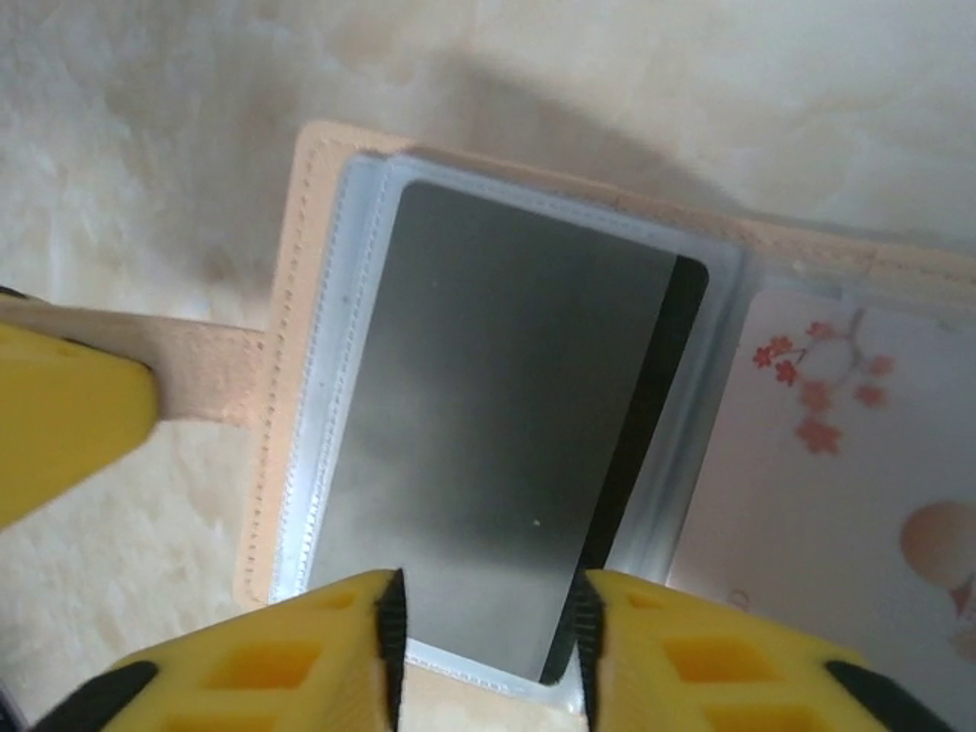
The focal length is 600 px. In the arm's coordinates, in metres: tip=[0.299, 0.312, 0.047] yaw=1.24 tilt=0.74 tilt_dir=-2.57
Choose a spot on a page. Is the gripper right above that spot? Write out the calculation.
Page: pixel (824, 458)
Where the gripper would land: (553, 564)
Offset right in the picture: about 0.042 m
Offset up in the picture: about 0.022 m
Picture right, in the arm's axes = (cos(yaw), sin(yaw)) = (cos(1.24), sin(1.24)) = (0.325, 0.946)
Picture up, in the arm's axes = (-sin(yaw), cos(yaw)) = (-0.946, 0.325)
Move = offset right * picture right + offset up * picture up = 0.042 * (0.325, 0.946) + 0.022 * (-0.946, 0.325) = (-0.007, 0.047) m
Target = tip + move = (0.299, 0.312) + (-0.007, 0.047) = (0.292, 0.359) m
Length of the move = sqrt((-0.007)^2 + 0.047^2) = 0.048 m
Lined up (within 0.02 m)? 0.048 >= 0.02, so no
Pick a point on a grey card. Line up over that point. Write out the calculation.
Grey card: pixel (488, 429)
Where the gripper would land: (553, 564)
Offset right in the picture: about -0.009 m
Offset up in the picture: about 0.024 m
Picture right, in the arm's axes = (cos(yaw), sin(yaw)) = (cos(1.24), sin(1.24)) = (0.325, 0.946)
Picture up, in the arm's axes = (-sin(yaw), cos(yaw)) = (-0.946, 0.325)
Move = offset right * picture right + offset up * picture up = -0.009 * (0.325, 0.946) + 0.024 * (-0.946, 0.325) = (-0.026, -0.001) m
Target = tip + move = (0.299, 0.312) + (-0.026, -0.001) = (0.273, 0.311) m
Length of the move = sqrt((-0.026)^2 + (-0.001)^2) = 0.026 m
Lined up before the move (within 0.02 m)? 0.026 >= 0.02, so no
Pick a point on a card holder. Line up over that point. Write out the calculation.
Card holder: pixel (287, 336)
Where the gripper would land: (553, 564)
Offset right in the picture: about -0.045 m
Offset up in the picture: about 0.042 m
Picture right, in the arm's axes = (cos(yaw), sin(yaw)) = (cos(1.24), sin(1.24)) = (0.325, 0.946)
Picture up, in the arm's axes = (-sin(yaw), cos(yaw)) = (-0.946, 0.325)
Move = offset right * picture right + offset up * picture up = -0.045 * (0.325, 0.946) + 0.042 * (-0.946, 0.325) = (-0.054, -0.029) m
Target = tip + move = (0.299, 0.312) + (-0.054, -0.029) = (0.245, 0.283) m
Length of the move = sqrt((-0.054)^2 + (-0.029)^2) = 0.061 m
Lined up before the move (within 0.02 m)? 0.061 >= 0.02, so no
